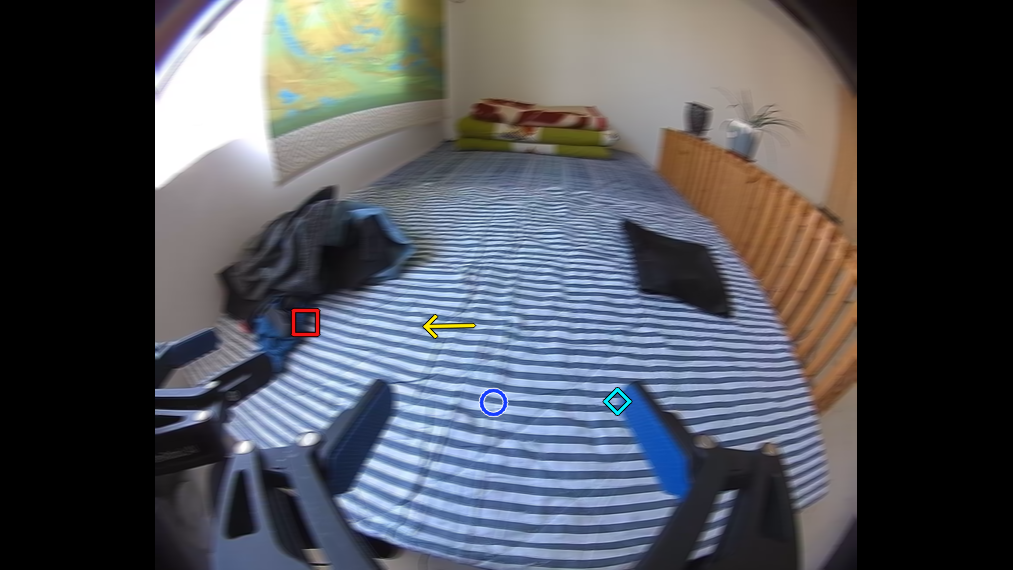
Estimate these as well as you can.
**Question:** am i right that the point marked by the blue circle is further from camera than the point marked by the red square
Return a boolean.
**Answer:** False

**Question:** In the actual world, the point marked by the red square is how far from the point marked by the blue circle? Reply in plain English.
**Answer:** Straight line: 0.394 m.

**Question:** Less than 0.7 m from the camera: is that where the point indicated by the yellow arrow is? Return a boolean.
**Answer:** True

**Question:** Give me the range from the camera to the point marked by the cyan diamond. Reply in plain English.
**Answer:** Around 0.311 m.

